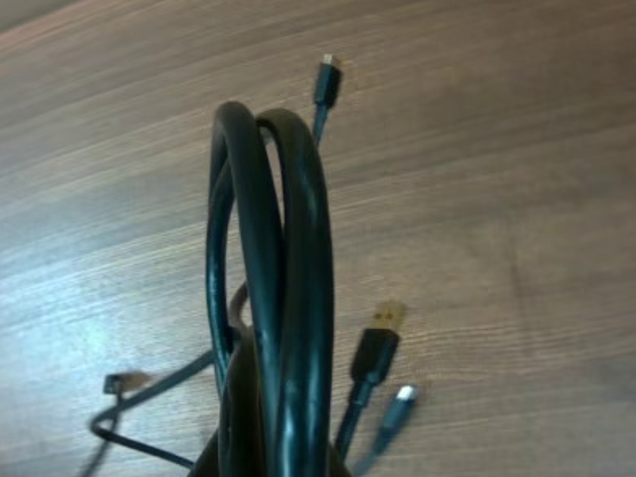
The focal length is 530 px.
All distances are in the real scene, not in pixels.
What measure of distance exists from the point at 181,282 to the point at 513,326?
0.240m

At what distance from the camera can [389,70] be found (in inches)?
15.66

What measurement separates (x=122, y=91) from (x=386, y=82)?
22.0 centimetres

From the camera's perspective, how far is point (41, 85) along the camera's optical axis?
0.457 m

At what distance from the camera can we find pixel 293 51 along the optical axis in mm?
415

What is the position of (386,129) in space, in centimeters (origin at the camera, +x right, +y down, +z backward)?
(4.9, -7.9, -39.1)

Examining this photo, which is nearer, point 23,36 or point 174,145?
point 174,145

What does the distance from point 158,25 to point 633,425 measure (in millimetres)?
455

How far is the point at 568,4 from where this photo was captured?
38.1cm

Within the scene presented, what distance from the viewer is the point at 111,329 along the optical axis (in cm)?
40.7

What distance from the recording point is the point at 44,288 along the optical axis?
424 mm

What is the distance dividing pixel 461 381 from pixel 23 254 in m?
0.366

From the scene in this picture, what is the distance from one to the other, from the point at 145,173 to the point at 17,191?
12.6 centimetres

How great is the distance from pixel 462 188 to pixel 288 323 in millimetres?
330

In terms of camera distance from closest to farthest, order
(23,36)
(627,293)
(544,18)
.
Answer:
(627,293) → (544,18) → (23,36)

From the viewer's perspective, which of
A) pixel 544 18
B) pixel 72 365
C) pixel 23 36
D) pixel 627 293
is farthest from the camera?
pixel 23 36

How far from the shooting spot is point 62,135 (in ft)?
1.457

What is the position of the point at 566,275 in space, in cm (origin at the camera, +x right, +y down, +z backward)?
(16.0, 2.5, -35.4)

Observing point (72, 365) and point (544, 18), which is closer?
point (544, 18)

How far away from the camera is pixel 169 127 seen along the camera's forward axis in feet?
1.396

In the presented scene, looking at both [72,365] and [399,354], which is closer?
[399,354]

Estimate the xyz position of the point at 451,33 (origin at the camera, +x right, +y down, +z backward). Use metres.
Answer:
(0.095, -0.148, -0.394)

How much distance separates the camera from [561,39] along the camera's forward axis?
0.378 metres
